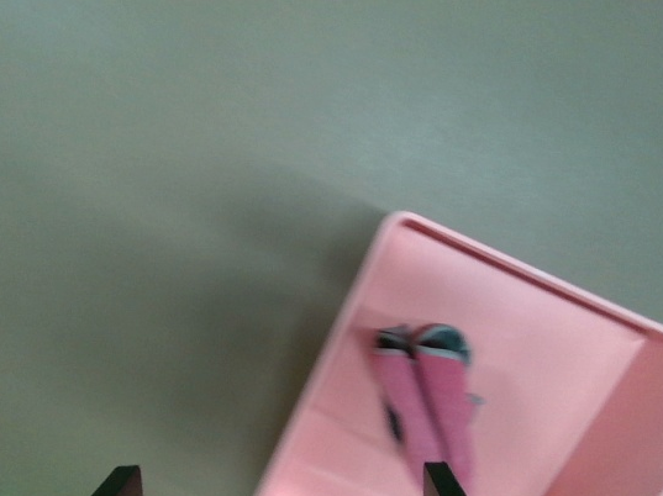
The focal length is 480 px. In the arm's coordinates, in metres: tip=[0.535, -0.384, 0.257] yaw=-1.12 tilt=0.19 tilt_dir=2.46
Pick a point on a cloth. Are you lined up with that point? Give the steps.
Cloth: at (437, 412)
Spot straight below the gripper: (340, 336)
Error right in the image ≈ 0.073 m
Error up in the image ≈ -0.077 m
Image right, in the arm's axes = (cos(yaw), sin(yaw)) = (cos(-1.12), sin(-1.12)) = (0.436, -0.900)
Image up, in the arm's axes = (-sin(yaw), cos(yaw)) = (0.900, 0.436)
Move = error right · image right + error up · image up = 0.073 · (0.436, -0.900) + (-0.077) · (0.900, 0.436) = (-0.037, -0.099) m
Goal = tip + move = (0.535, -0.384) + (-0.037, -0.099) = (0.498, -0.483) m
Distance to move = √((-0.037)² + (-0.099)²) = 0.106 m
Lined up (within 0.02 m)? 0.106 ≥ 0.02, so no
